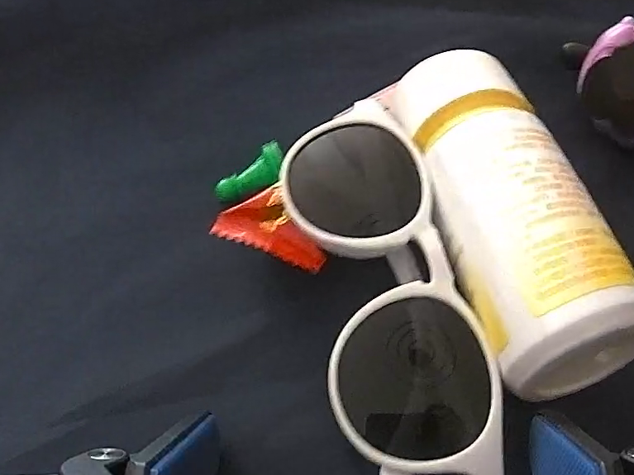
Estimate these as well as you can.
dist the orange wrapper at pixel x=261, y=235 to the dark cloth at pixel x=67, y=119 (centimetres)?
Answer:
Straight line: 11.8 centimetres.
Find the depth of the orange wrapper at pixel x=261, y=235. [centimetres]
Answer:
17.5 centimetres.
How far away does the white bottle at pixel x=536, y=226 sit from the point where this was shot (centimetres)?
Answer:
15.3 centimetres.
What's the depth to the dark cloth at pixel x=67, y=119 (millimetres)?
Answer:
The depth is 226 millimetres.
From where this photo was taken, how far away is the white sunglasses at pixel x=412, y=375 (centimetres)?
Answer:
The white sunglasses at pixel x=412, y=375 sits about 15.4 centimetres away.
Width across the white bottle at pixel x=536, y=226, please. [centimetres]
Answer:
Approximately 4.2 centimetres.
